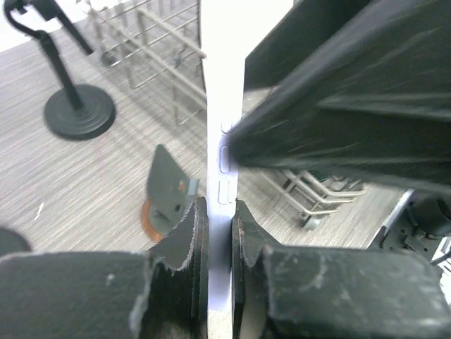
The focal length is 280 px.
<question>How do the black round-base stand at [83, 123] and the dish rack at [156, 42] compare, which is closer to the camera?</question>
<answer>black round-base stand</answer>
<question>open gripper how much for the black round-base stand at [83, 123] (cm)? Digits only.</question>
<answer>10.9</answer>
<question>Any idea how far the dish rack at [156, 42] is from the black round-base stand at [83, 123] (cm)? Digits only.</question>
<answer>24.5</answer>
